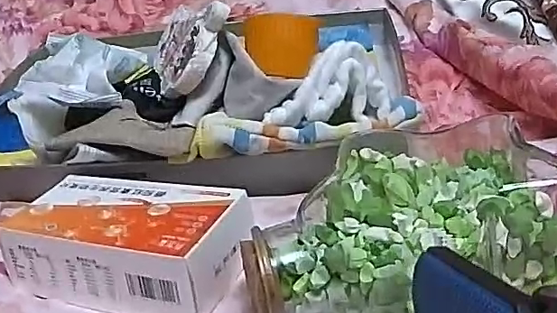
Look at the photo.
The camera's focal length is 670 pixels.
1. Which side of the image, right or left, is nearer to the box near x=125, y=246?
left
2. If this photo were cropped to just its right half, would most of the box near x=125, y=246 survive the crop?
no
